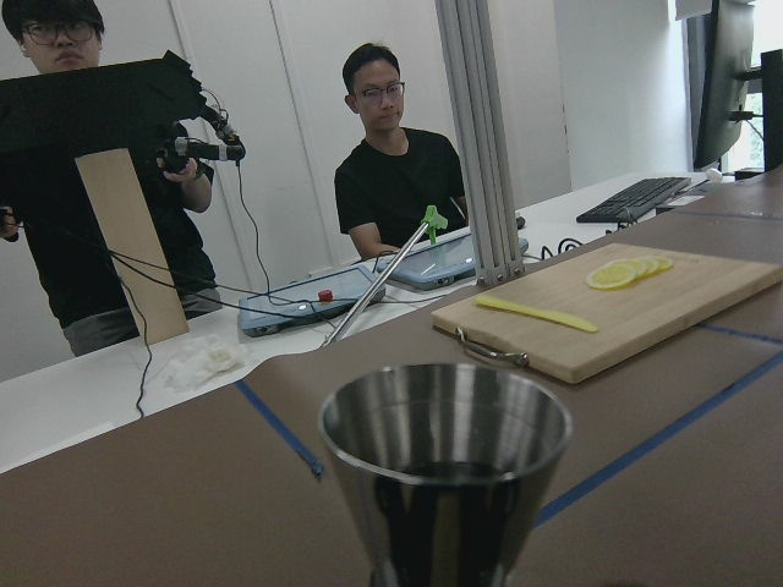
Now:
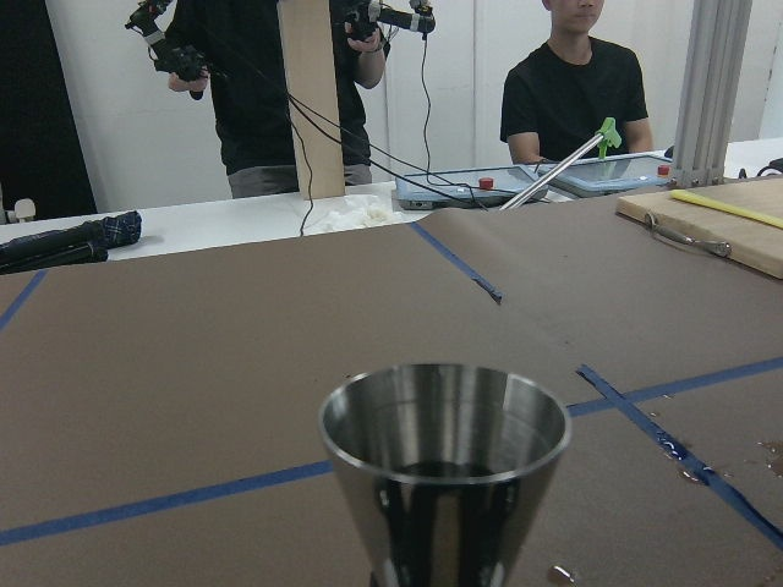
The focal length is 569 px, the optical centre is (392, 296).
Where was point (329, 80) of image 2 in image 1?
[147, 223]
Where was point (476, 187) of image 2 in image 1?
[317, 301]
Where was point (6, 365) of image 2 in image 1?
out of view
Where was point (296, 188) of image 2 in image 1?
[136, 333]
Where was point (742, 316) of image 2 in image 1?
hidden
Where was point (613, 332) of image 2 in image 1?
hidden
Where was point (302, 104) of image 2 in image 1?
[122, 255]
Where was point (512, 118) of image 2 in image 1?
[347, 213]
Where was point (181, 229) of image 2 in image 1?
[5, 415]
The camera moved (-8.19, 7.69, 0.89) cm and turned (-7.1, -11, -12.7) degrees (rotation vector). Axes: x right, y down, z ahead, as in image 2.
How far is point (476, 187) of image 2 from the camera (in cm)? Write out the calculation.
In image 1: (317, 301)
Lens distortion: small
Without the rotation = (317, 301) rotated by (7.1, 11, 12.7) degrees = (434, 226)
Parallax in x = 434 - 476 = -42 px
Pixels from centre = 434 - 392 = 42 px
Depth = (focal length · move right - pixels from centre · move ahead) / parallax = (569 · (-8.19) - 42 · 0.89) / (-42) = (-4660.11 - 37.38) / (-42) = -4697.49 / (-42) = 111.8 cm
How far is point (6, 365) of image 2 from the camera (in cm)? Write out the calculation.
In image 1: out of view, so can't triangulate
Depth by eye ≈ 41.1 cm
